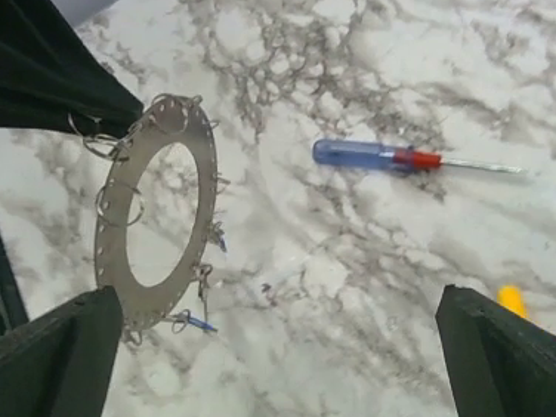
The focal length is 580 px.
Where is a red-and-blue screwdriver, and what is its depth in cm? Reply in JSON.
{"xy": [336, 153], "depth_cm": 54.1}
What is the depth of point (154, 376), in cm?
49.7
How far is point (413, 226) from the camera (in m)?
0.498
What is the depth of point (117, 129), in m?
0.273
